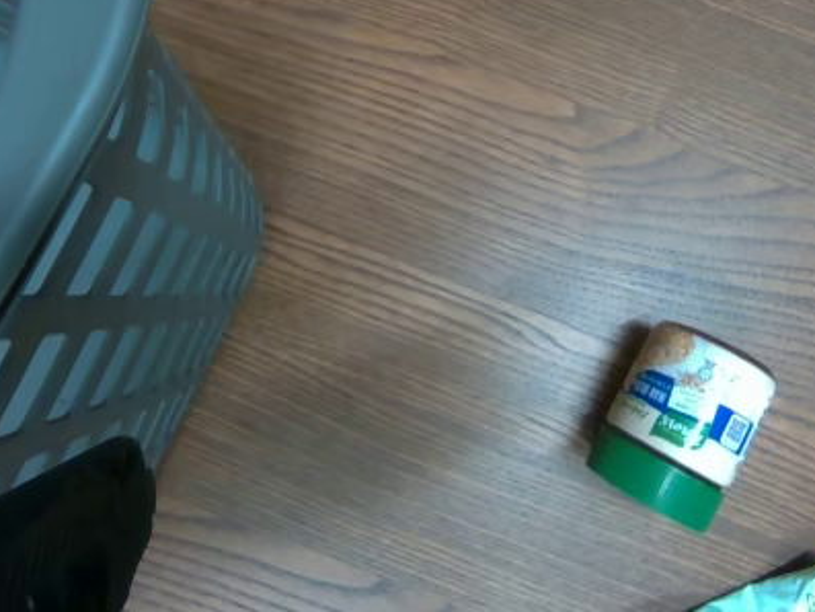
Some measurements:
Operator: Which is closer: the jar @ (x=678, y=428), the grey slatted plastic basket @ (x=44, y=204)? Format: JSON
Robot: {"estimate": "grey slatted plastic basket"}
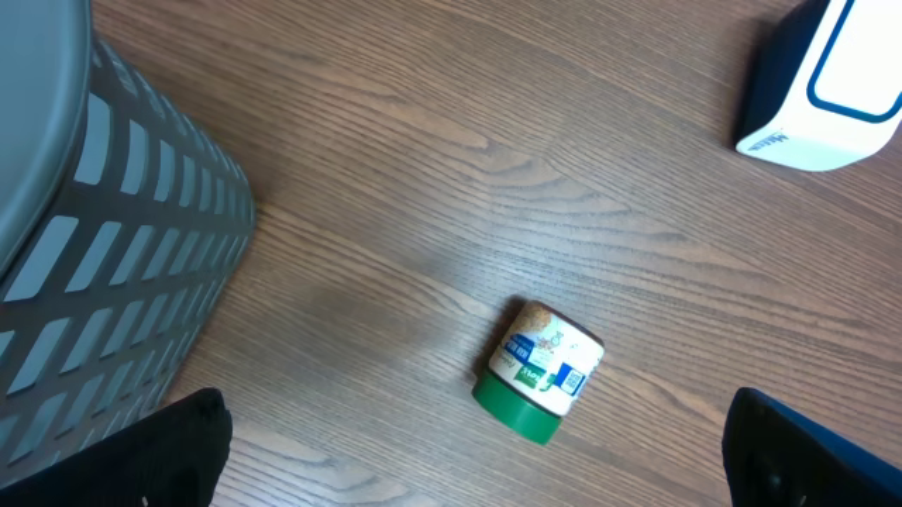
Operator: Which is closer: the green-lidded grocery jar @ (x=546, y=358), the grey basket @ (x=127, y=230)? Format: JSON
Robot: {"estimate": "grey basket"}
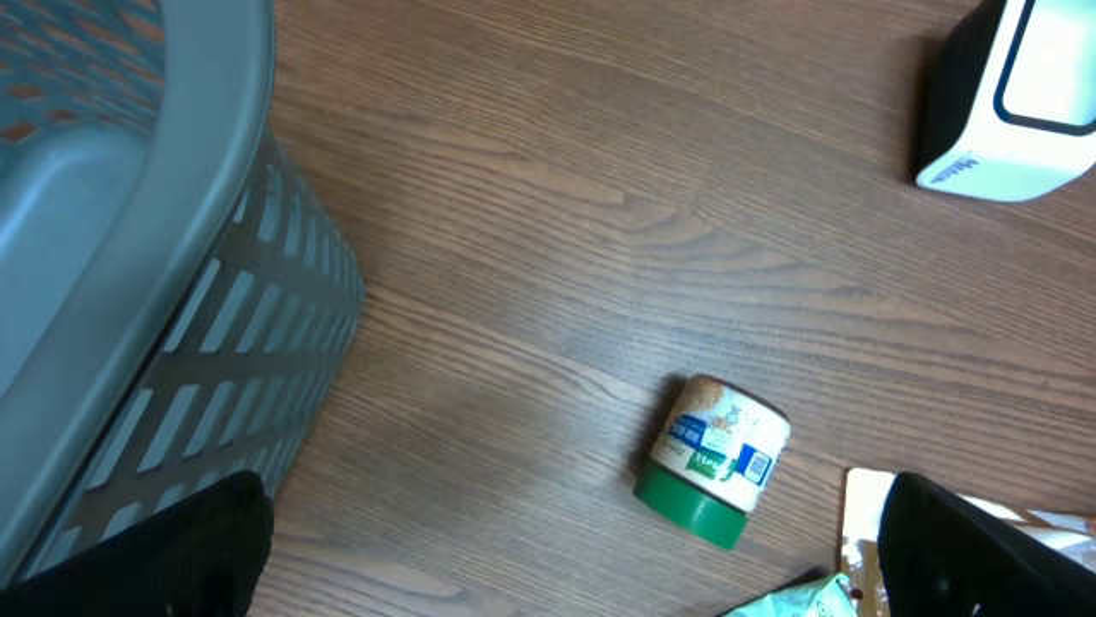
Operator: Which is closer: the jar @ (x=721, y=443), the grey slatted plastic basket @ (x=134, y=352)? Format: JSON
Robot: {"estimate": "grey slatted plastic basket"}
